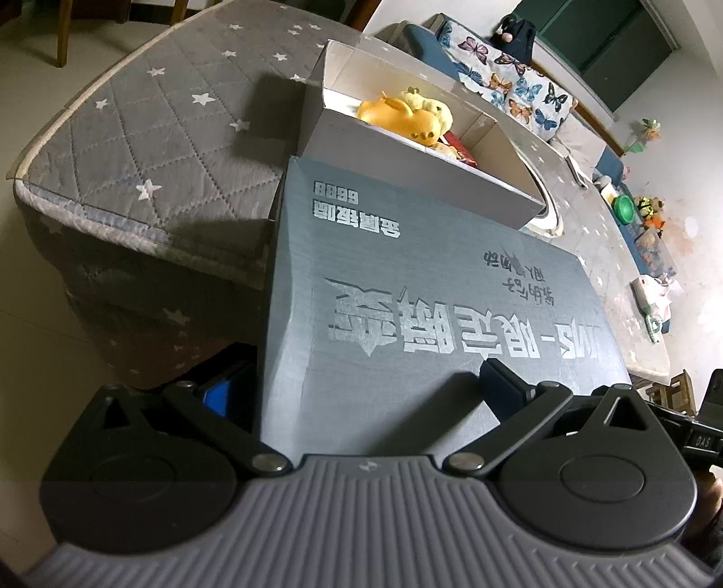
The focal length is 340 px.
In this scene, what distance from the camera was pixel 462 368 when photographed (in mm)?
144

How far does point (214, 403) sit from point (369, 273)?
0.09 meters

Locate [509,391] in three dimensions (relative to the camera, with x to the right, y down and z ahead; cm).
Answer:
(5.1, 3.9, 10.9)

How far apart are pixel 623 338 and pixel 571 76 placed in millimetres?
3109

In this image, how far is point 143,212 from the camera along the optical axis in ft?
0.63

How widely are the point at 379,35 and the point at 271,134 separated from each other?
207.3 cm

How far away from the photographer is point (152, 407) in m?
0.07

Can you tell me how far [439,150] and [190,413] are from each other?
34.6cm

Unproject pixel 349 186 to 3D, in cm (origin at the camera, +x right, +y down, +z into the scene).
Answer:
(-0.9, -5.1, 17.6)

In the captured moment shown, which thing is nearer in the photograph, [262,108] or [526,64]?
[262,108]

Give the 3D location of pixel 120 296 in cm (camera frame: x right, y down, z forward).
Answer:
(-15.5, 0.9, 17.0)

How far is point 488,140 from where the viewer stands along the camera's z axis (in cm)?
44.3

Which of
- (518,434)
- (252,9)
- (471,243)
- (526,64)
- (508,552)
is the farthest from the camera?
(526,64)

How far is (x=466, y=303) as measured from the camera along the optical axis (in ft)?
0.55

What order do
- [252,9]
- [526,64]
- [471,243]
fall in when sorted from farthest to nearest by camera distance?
1. [526,64]
2. [252,9]
3. [471,243]

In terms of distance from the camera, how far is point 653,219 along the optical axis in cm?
217.5

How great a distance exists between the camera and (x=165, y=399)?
0.08 m

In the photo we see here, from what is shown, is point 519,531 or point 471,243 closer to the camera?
point 519,531

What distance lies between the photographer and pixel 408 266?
0.16m

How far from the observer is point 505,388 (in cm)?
11.3

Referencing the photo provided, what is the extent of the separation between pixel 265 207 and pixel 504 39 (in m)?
2.26

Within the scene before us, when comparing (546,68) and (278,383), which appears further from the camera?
(546,68)

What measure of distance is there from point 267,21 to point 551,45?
10.207 ft
